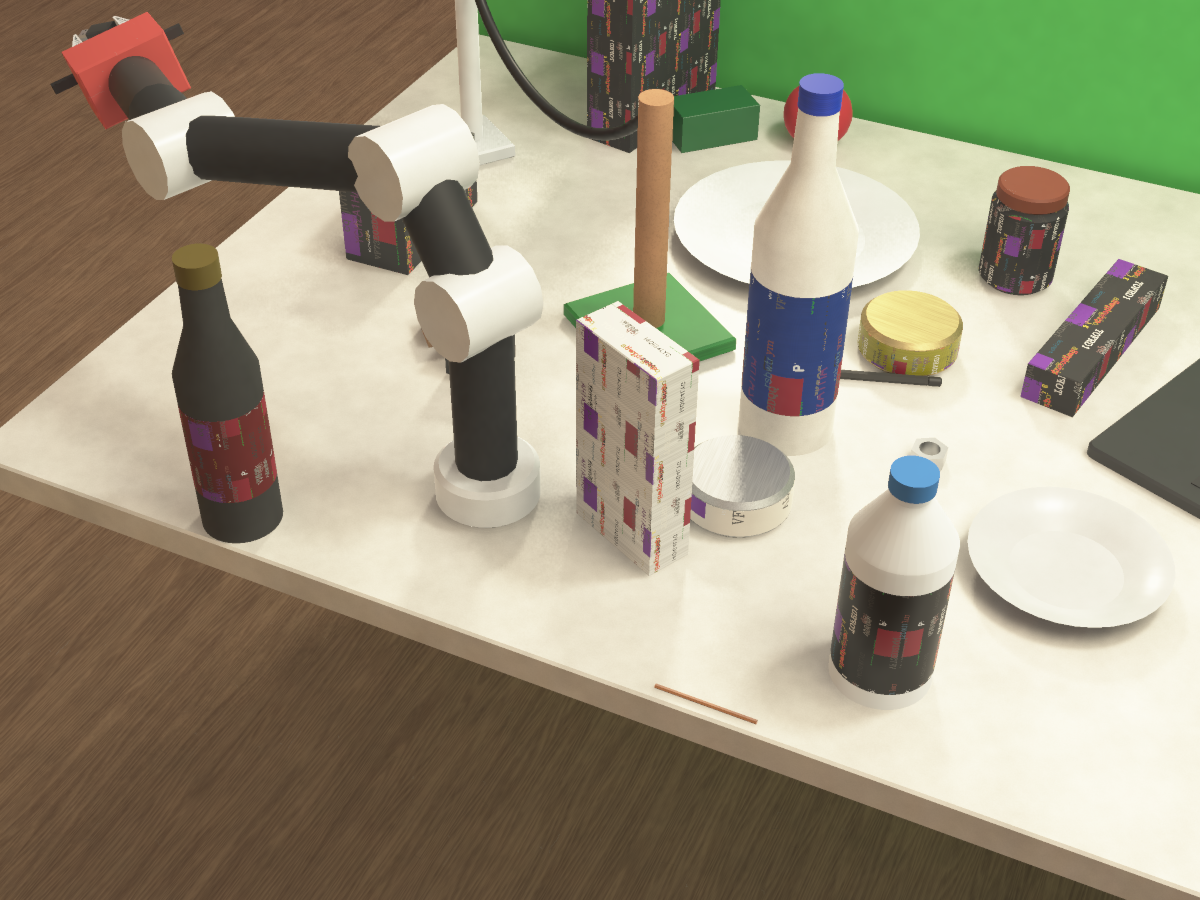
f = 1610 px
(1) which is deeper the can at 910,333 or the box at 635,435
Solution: can
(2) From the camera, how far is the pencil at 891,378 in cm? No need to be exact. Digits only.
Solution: 133
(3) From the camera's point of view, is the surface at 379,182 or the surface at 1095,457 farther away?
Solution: surface at 1095,457
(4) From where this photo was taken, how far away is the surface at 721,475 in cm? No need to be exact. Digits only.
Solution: 119
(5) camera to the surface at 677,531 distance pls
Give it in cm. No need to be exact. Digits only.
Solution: 115
